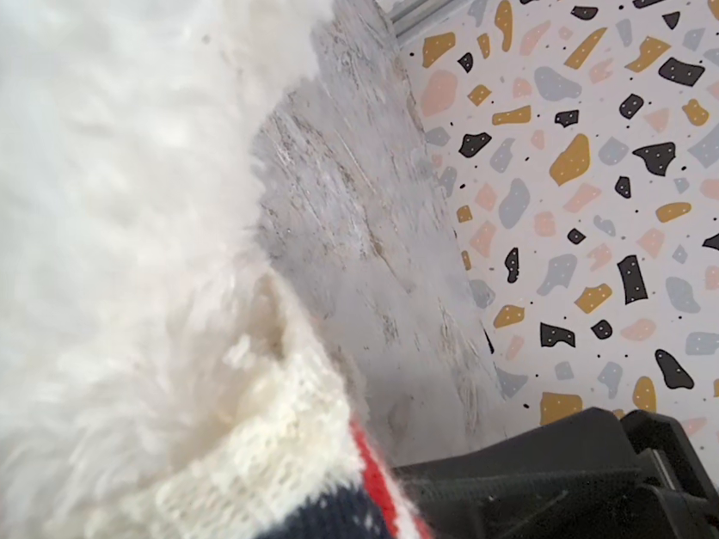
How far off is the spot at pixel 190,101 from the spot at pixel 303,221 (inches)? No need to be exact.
12 inches
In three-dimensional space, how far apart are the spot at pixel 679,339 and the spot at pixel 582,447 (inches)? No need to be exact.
25 inches
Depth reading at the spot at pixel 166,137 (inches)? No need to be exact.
3 inches
